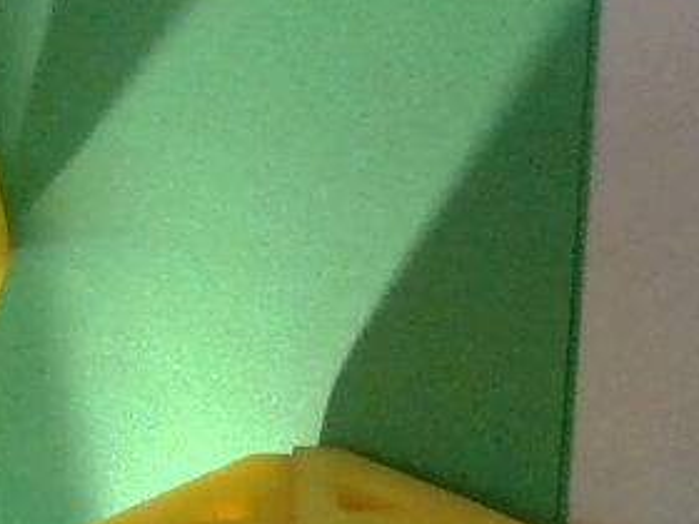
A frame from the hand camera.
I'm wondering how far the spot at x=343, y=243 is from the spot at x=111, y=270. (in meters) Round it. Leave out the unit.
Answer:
0.03
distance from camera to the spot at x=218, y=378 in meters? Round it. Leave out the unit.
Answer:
0.10
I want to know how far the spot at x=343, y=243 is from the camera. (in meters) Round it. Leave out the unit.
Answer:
0.08
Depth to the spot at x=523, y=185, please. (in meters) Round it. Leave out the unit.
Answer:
0.07
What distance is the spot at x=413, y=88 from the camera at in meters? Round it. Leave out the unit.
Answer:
0.08
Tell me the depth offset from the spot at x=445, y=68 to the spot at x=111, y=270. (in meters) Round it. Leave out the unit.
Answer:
0.03
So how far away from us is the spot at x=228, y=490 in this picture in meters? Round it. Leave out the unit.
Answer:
0.08
